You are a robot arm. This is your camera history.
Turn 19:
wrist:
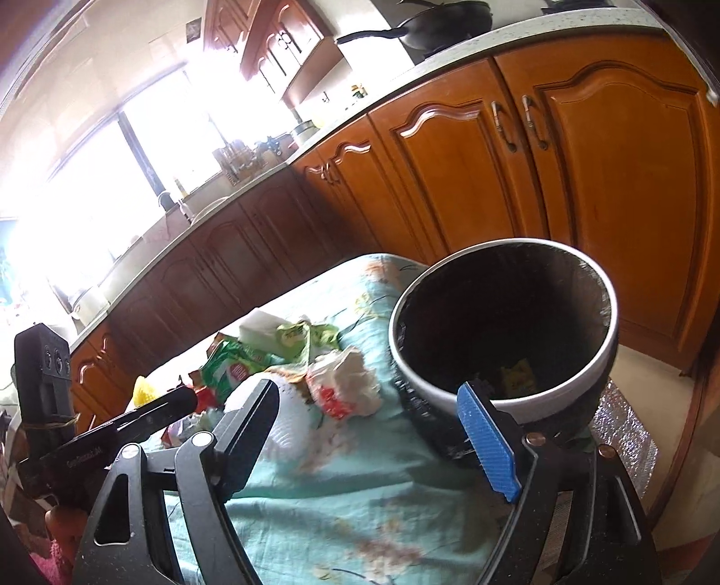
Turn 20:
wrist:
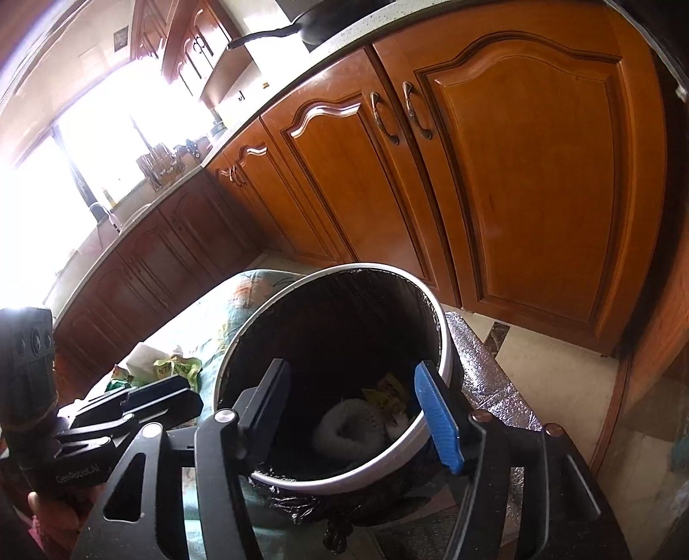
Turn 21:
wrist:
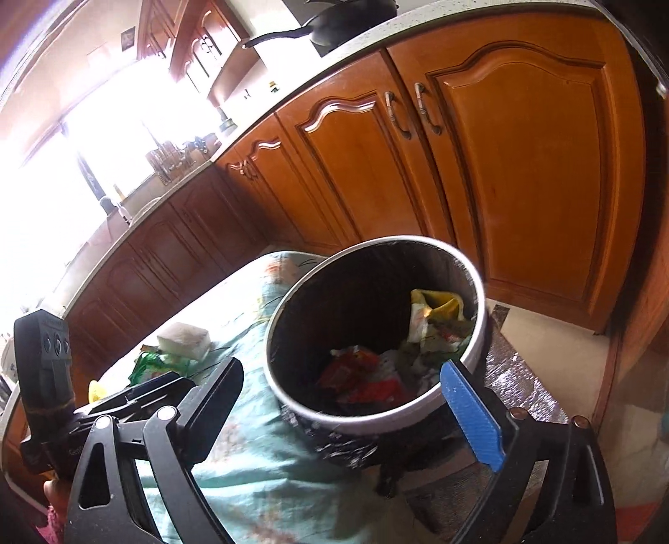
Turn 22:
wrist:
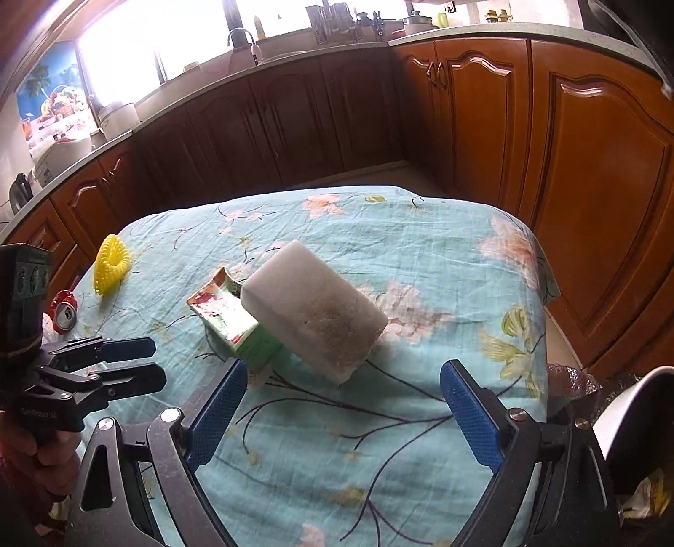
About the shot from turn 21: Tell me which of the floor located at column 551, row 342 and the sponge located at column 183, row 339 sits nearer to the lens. Between the floor located at column 551, row 342 and the sponge located at column 183, row 339, the lens is nearest to the sponge.
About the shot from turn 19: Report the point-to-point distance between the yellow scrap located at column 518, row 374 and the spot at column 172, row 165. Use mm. The vector from the yellow scrap located at column 518, row 374 to the spot at column 172, row 165 has a length of 2196 mm.
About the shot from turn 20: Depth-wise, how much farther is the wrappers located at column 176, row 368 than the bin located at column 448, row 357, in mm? Subtracting the depth of the bin located at column 448, row 357 from that of the wrappers located at column 176, row 368 gives 126 mm.
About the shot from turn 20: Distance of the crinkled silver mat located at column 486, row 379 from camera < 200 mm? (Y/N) N
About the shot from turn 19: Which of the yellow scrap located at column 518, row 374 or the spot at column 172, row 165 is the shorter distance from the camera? The yellow scrap located at column 518, row 374 and the spot at column 172, row 165 differ in depth, and the closer of them is the yellow scrap located at column 518, row 374.
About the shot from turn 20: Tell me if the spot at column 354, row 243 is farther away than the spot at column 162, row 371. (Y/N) Y
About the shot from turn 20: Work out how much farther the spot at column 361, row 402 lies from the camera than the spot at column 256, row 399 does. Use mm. The difference in camera distance, the spot at column 361, row 402 minus the spot at column 256, row 399, is 161 mm.
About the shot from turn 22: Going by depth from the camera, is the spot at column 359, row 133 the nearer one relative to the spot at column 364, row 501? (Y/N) N
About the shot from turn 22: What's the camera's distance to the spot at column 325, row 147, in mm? The camera sees the spot at column 325, row 147 at a depth of 1158 mm.
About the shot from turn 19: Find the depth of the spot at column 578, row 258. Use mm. The range from the camera to the spot at column 578, row 258 is 189 mm.
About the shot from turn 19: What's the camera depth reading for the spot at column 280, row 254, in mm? The spot at column 280, row 254 lies at roughly 1468 mm from the camera.
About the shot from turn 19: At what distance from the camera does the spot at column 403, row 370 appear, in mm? Seen from the camera, the spot at column 403, row 370 lies at a depth of 190 mm.
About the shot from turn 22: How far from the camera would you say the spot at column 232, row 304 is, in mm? The distance between the camera and the spot at column 232, row 304 comes out to 161 mm.
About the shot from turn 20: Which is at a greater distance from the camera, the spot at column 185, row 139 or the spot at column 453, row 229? Comparing the spot at column 185, row 139 with the spot at column 453, row 229, the object at greater depth is the spot at column 185, row 139.
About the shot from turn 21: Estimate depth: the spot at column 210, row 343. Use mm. The distance between the lens and the spot at column 210, row 343 is 329 mm.
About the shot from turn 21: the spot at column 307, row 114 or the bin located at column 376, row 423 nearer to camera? Of the bin located at column 376, row 423 and the spot at column 307, row 114, the one nearer the lens is the bin located at column 376, row 423.
